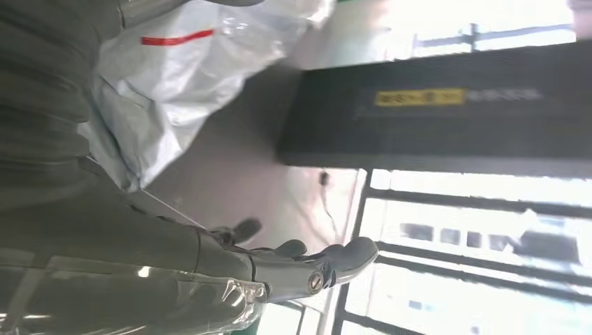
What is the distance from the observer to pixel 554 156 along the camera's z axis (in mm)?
235

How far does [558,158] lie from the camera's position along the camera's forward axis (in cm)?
23.3

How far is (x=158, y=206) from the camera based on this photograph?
0.22 m

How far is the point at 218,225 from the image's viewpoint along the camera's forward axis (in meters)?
0.28

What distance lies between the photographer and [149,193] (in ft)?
0.70
